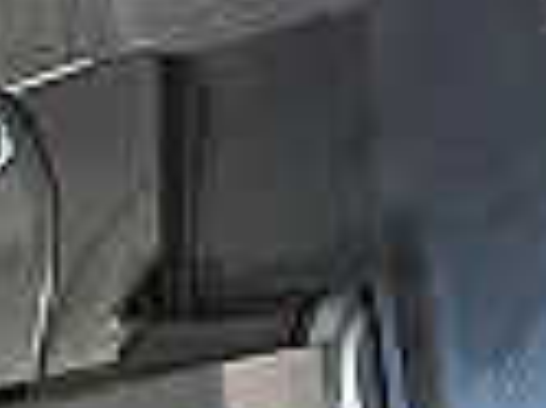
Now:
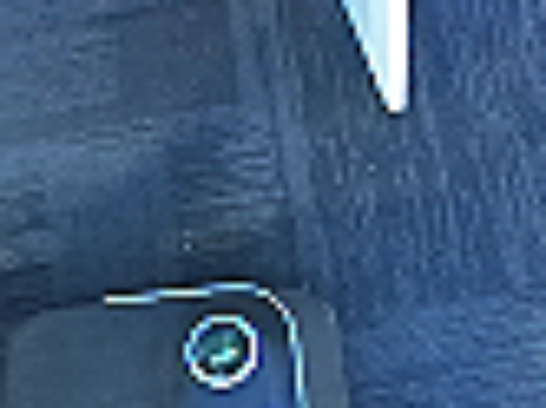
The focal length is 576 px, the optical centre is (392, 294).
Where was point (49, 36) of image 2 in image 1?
out of view
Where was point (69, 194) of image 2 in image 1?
out of view
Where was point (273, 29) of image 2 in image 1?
out of view
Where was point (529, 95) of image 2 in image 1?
out of view
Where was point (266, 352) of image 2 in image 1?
out of view
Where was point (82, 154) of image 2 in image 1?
out of view
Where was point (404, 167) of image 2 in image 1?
out of view
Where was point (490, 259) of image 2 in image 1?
out of view
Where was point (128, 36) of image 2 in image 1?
out of view
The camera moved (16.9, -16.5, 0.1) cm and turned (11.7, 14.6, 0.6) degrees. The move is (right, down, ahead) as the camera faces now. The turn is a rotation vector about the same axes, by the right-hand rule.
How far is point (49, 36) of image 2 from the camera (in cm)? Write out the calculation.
In image 1: out of view, so can't triangulate
Depth by eye: about 79.1 cm
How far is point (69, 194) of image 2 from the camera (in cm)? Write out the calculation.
In image 1: out of view, so can't triangulate
Depth by eye: about 75.3 cm
